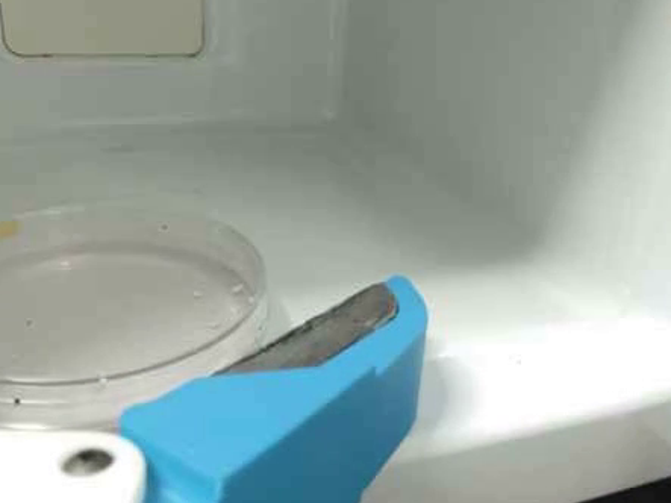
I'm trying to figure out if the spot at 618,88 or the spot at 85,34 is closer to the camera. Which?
It's the spot at 618,88.
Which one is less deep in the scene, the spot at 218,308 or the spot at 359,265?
The spot at 218,308 is the nearer one.
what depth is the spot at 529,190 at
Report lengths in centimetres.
Close to 26.2 cm.
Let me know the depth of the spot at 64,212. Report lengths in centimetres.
22.5 cm or so.
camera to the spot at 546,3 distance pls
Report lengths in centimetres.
Depth: 24.1 cm.
